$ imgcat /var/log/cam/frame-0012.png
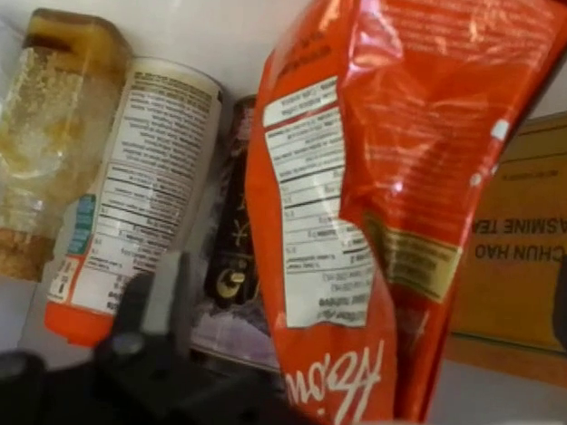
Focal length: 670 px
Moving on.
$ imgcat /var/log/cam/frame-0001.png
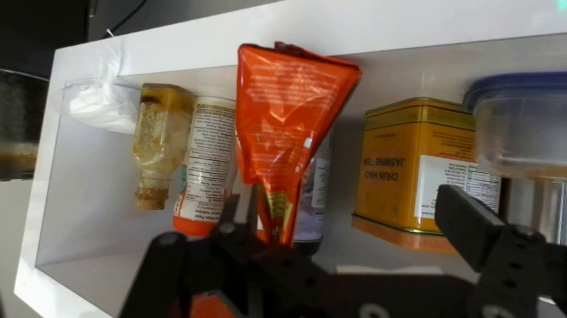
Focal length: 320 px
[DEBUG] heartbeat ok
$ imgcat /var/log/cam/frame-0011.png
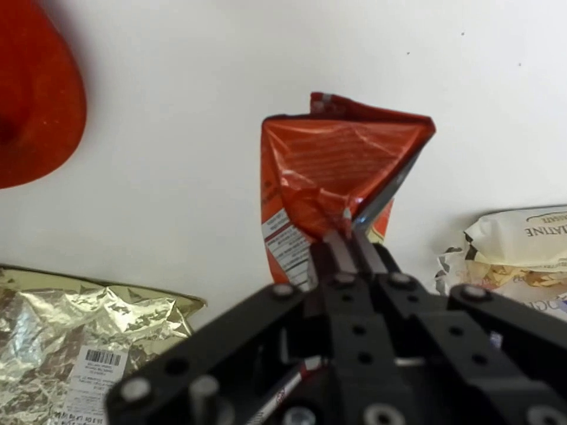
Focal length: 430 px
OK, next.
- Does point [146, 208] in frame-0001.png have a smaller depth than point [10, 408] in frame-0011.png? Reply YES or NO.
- YES
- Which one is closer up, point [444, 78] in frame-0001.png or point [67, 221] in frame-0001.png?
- Point [444, 78] in frame-0001.png
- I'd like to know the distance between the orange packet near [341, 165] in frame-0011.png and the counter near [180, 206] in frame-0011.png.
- Approx. 11 inches
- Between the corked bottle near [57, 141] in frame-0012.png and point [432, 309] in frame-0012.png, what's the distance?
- Approx. 7 inches
